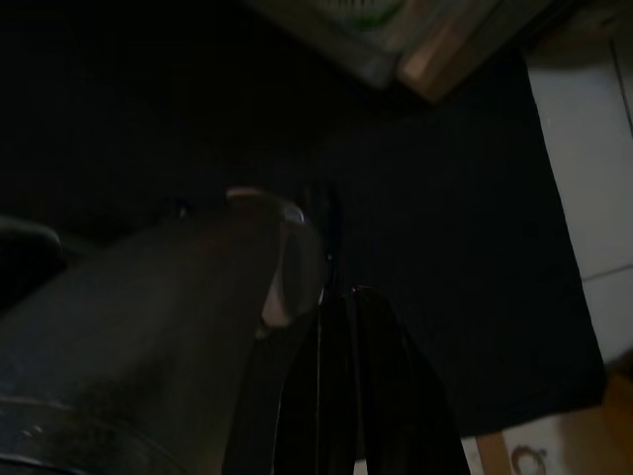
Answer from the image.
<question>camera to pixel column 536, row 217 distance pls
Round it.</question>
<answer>about 0.62 metres</answer>
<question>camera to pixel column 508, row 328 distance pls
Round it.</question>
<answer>about 0.63 metres</answer>
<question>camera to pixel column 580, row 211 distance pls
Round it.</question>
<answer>about 0.62 metres</answer>
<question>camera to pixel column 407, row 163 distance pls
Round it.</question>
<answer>about 0.62 metres</answer>
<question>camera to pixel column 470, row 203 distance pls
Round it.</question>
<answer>about 0.62 metres</answer>
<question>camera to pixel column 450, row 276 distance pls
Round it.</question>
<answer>about 0.64 metres</answer>
